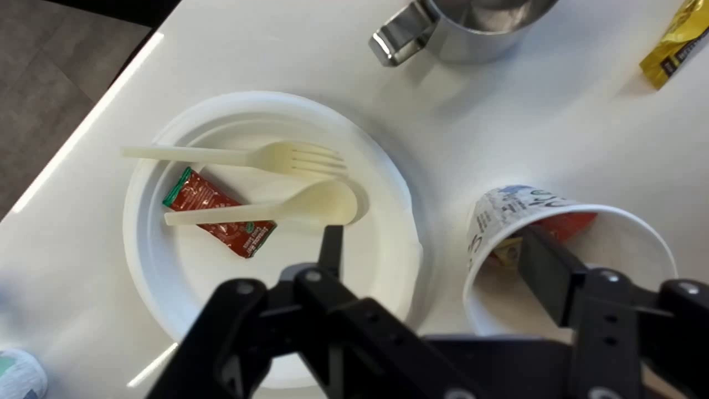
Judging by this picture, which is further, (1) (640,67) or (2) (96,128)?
(2) (96,128)

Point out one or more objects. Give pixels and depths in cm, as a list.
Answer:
- red packet (207, 200): 29.9 cm
- pale fork (282, 157): 28.8 cm
- pale spoon (326, 202): 29.2 cm
- yellowish packet (507, 252): 26.4 cm

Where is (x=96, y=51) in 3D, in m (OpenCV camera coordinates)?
(-0.773, -0.442, 1.203)

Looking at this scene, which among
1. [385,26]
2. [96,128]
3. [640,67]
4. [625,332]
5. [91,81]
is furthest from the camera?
[91,81]

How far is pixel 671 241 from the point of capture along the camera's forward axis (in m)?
0.282

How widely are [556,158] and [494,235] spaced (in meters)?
0.130

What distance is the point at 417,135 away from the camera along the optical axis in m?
0.284

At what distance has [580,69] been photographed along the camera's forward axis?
0.859ft

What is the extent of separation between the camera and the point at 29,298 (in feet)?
1.166

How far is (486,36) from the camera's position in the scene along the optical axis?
0.603 feet

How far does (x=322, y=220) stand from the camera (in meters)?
0.297

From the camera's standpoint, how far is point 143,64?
0.294m

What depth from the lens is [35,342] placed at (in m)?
0.366

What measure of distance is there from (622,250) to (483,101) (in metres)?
0.123

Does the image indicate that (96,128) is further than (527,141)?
Yes

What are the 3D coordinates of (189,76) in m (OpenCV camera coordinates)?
(-0.121, -0.090, 0.293)

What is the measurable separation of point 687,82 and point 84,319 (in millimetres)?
489

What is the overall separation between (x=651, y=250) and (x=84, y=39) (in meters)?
1.464
